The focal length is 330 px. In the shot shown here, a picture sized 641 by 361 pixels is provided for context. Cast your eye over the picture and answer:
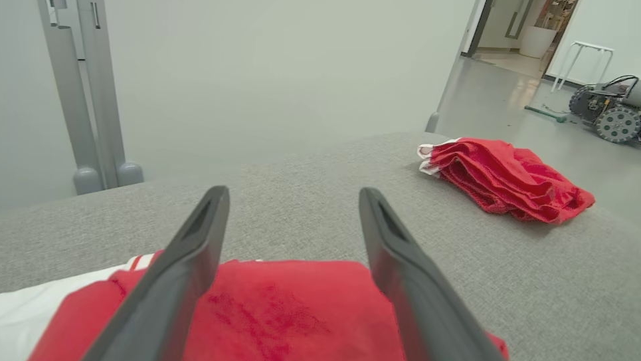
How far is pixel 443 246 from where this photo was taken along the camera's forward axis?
0.297 m

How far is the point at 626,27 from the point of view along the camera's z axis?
108.69 inches

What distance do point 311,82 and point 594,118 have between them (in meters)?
2.465

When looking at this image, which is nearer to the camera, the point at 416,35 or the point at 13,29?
the point at 13,29

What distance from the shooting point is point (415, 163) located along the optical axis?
1.483 feet

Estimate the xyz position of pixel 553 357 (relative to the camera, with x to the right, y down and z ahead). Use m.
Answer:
(0.152, 0.116, 0.224)

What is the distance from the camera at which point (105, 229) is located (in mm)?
239

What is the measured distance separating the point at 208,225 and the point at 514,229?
348mm

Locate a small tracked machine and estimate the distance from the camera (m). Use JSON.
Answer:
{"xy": [630, 114], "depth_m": 2.174}

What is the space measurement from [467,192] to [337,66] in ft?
1.587

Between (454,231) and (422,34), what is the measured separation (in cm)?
72.0

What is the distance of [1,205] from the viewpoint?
467mm

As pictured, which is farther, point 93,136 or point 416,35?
point 416,35

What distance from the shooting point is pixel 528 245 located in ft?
1.075

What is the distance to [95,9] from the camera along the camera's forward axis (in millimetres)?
426

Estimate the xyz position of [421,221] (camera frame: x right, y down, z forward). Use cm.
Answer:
(9.6, 3.9, 32.6)

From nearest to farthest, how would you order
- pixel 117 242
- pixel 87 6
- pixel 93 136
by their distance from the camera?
pixel 117 242 < pixel 87 6 < pixel 93 136

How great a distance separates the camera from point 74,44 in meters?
0.434
